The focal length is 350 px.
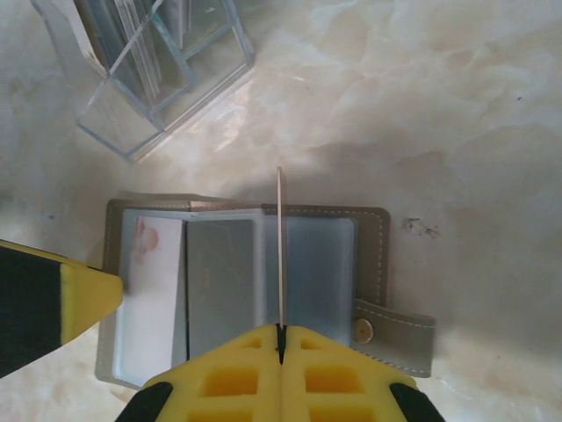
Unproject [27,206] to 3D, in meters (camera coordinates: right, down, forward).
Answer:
(-0.182, -0.006, 0.245)

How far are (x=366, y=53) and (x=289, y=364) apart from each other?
0.134 meters

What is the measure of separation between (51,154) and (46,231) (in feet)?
0.176

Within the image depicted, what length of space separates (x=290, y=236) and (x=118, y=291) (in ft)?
0.326

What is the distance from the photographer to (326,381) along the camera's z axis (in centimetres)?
7.2

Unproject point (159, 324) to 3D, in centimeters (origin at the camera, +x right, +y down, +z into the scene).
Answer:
(-6.2, 5.6, 17.6)

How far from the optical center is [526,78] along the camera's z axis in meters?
0.126

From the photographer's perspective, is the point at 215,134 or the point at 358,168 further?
the point at 215,134

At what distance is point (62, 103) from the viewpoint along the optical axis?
235 mm

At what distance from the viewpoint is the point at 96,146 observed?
0.717 ft

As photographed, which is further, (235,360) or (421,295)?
(421,295)

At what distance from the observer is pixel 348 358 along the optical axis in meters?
0.072

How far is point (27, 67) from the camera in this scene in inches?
9.97

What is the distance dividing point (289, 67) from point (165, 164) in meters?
0.086

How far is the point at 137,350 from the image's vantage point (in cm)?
18.2

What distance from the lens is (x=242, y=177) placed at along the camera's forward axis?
17.3 cm

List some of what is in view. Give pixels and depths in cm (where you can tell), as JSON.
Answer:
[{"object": "clear box", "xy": [167, 79]}, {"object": "tan card", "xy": [281, 246]}, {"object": "grey wallet", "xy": [316, 264], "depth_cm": 14.5}]

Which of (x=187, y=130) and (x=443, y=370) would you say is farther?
(x=187, y=130)
